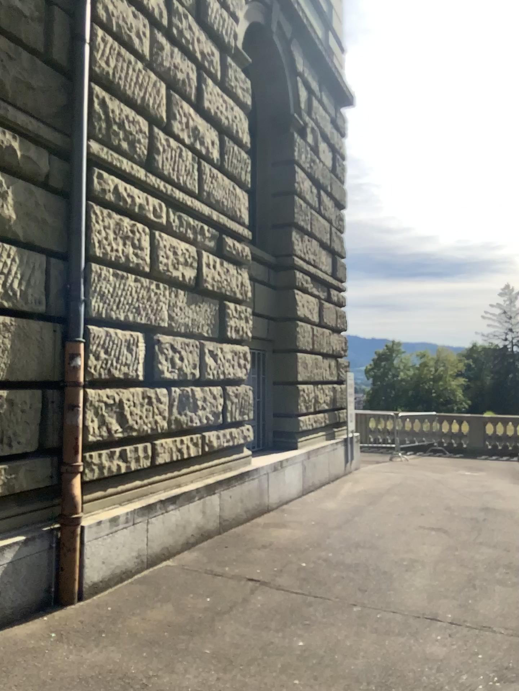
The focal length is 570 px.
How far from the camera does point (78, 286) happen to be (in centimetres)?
452

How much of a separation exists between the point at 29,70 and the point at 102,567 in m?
3.82

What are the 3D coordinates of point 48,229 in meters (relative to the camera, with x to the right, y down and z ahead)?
(-1.60, -0.83, 4.36)

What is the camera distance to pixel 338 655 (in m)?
3.47

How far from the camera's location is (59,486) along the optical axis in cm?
422

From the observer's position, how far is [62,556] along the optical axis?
4152mm

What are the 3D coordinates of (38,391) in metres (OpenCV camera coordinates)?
(-1.61, 0.39, 4.18)

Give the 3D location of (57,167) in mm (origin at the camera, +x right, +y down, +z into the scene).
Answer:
(-1599, -1355, 4527)

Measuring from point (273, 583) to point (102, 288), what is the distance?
279 cm

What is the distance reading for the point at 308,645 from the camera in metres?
3.60

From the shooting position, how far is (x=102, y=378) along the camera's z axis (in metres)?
4.72

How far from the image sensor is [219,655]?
11.3 ft

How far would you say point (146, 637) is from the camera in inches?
143

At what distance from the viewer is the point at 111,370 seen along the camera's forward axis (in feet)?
15.8

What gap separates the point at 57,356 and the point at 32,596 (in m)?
1.69
